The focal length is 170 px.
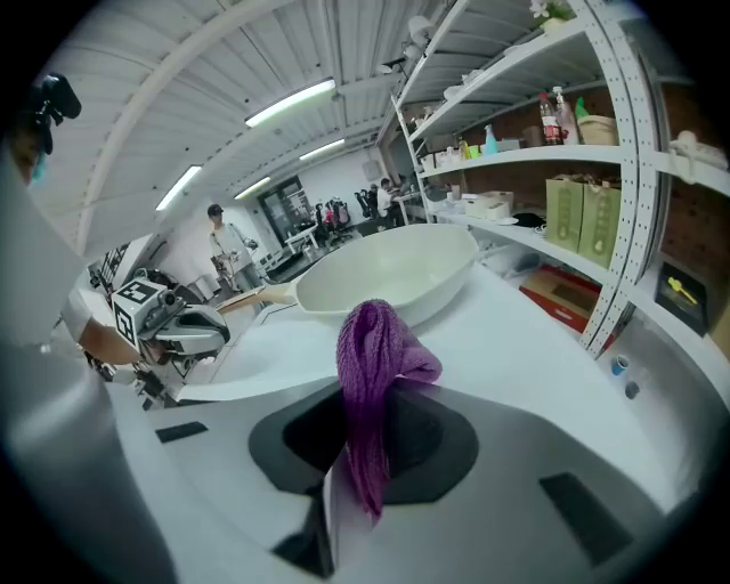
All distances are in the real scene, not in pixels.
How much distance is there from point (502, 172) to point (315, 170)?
16.681 ft

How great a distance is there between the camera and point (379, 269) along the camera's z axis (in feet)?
1.354

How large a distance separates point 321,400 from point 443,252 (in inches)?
13.05

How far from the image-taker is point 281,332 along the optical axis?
36.2 centimetres

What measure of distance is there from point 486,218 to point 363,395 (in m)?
1.394

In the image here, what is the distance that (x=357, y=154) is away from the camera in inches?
177.21

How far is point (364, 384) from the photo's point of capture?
0.082 meters

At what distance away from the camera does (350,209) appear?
5.070 m

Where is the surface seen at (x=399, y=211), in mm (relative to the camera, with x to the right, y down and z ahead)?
(698, -1639, 3312)

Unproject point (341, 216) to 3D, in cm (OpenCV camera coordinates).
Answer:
(-68.7, -217.5, 471.1)

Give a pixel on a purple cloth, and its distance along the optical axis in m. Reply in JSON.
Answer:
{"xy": [371, 375], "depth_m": 0.084}

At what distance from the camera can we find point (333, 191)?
4838 millimetres

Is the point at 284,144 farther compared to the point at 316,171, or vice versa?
the point at 316,171

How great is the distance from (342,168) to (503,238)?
513.2 cm

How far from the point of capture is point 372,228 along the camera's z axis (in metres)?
2.207

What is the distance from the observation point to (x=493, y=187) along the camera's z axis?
140.4cm

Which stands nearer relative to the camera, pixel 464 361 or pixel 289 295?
pixel 464 361

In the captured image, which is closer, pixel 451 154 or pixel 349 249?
pixel 349 249
